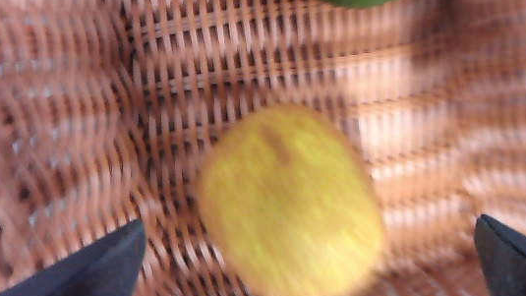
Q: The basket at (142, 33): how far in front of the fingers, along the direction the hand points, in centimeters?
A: 7.0 centimeters.
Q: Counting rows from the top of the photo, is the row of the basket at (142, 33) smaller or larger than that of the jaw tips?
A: Smaller.
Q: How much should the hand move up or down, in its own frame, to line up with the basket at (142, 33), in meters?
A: Up 0.042 meters.
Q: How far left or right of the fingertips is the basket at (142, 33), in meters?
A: Left 0.067 meters.
